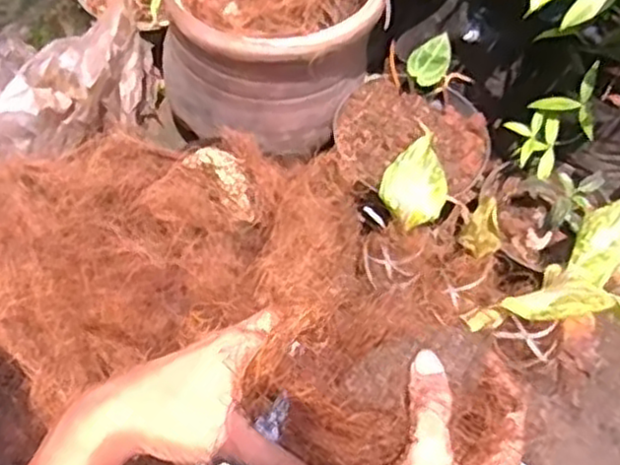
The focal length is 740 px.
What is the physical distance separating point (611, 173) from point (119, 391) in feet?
2.244

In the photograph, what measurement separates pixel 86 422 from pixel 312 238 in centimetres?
42.0

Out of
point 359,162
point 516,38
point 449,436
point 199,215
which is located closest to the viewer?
point 449,436

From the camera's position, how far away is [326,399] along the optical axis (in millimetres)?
389

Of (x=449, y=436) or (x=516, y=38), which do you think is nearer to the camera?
(x=449, y=436)

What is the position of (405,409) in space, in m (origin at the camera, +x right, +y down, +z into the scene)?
(0.050, 0.095, 0.408)

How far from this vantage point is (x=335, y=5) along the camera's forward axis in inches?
31.98

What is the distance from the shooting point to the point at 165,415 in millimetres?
400

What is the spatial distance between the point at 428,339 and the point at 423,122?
0.397 metres

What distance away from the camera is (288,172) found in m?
0.800

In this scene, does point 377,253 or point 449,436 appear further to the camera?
point 377,253

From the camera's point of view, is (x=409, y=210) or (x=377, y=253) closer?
(x=409, y=210)

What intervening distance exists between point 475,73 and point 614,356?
13.98 inches

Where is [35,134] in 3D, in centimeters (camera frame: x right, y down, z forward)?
(-33.0, -11.8, 85.6)

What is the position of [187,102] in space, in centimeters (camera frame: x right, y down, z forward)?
(-13.9, -14.7, 81.9)

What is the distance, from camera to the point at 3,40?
0.918m

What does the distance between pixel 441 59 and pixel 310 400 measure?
510mm

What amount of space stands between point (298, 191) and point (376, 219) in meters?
0.087

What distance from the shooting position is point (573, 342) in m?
0.849

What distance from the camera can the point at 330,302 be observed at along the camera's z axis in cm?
42.4

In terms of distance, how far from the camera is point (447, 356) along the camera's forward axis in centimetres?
43.4

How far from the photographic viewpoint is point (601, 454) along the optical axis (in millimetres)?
793

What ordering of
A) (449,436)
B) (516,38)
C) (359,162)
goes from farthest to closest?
1. (516,38)
2. (359,162)
3. (449,436)
